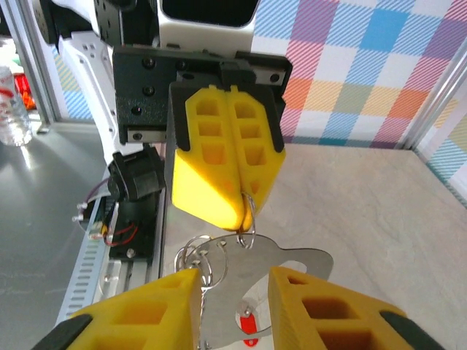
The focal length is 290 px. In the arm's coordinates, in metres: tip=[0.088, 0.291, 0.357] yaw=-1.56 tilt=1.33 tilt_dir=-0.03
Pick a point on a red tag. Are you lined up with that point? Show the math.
Red tag: at (246, 322)
Spot straight below the gripper: below the image
Gap right in the image ~ 0.079 m
Gap up in the image ~ 0.130 m
Image right, in the arm's axes = (cos(yaw), sin(yaw)) = (cos(-1.56), sin(-1.56)) = (0.011, -1.000)
Image up, in the arm's axes = (-sin(yaw), cos(yaw)) = (1.000, 0.011)
Move = gap right * image right + gap up * image up = 0.079 * (0.011, -1.000) + 0.130 * (1.000, 0.011) = (0.131, -0.078) m
Target = tip + move = (0.088, 0.291) + (0.131, -0.078) = (0.219, 0.213) m
Length of the move = sqrt(0.131**2 + (-0.078)**2) = 0.152 m
Lined up (within 0.02 m)? 0.152 >= 0.02, so no
